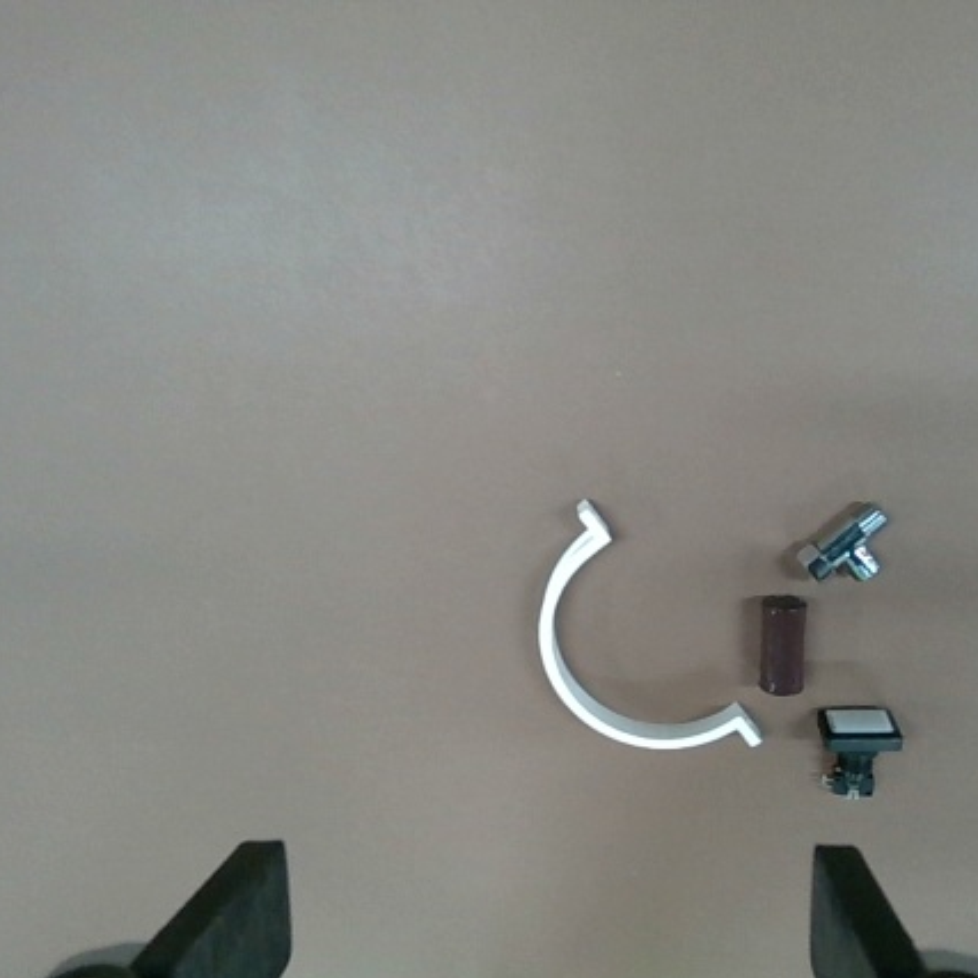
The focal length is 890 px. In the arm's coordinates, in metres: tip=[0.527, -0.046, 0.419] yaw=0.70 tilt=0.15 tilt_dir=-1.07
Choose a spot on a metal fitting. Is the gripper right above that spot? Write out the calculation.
Metal fitting: pixel (839, 550)
Going straight down, the gripper lands at: (607, 502)
Error right in the picture ≈ 0.146 m
Error up in the picture ≈ -0.030 m
Picture right, in the arm's axes = (cos(yaw), sin(yaw)) = (cos(0.70), sin(0.70)) = (0.765, 0.644)
Picture up, in the arm's axes = (-sin(yaw), cos(yaw)) = (-0.644, 0.765)
Move = error right × picture right + error up × picture up = 0.146 × (0.765, 0.644) + (-0.030) × (-0.644, 0.765) = (0.131, 0.071) m
Target = tip + move = (0.527, -0.046) + (0.131, 0.071) = (0.658, 0.025) m
Length of the move = √(0.131² + 0.071²) = 0.149 m
Lined up (within 0.02 m)? 0.149 ≥ 0.02, so no
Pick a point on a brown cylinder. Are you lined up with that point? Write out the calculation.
Brown cylinder: pixel (784, 612)
Going straight down, the gripper lands at: (607, 502)
Error right in the picture ≈ 0.112 m
Error up in the picture ≈ -0.069 m
Picture right, in the arm's axes = (cos(yaw), sin(yaw)) = (cos(0.70), sin(0.70)) = (0.765, 0.644)
Picture up, in the arm's axes = (-sin(yaw), cos(yaw)) = (-0.644, 0.765)
Move = error right × picture right + error up × picture up = 0.112 × (0.765, 0.644) + (-0.069) × (-0.644, 0.765) = (0.130, 0.019) m
Target = tip + move = (0.527, -0.046) + (0.130, 0.019) = (0.657, -0.027) m
Length of the move = √(0.130² + 0.019²) = 0.131 m
Lined up (within 0.02 m)? 0.131 ≥ 0.02, so no
